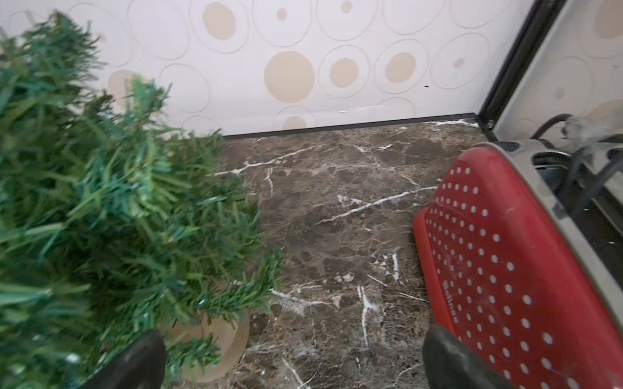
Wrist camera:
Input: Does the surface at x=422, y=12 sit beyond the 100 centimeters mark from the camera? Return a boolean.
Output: false
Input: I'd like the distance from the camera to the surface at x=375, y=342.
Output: roughly 33.9 centimeters
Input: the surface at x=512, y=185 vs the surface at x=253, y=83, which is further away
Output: the surface at x=253, y=83
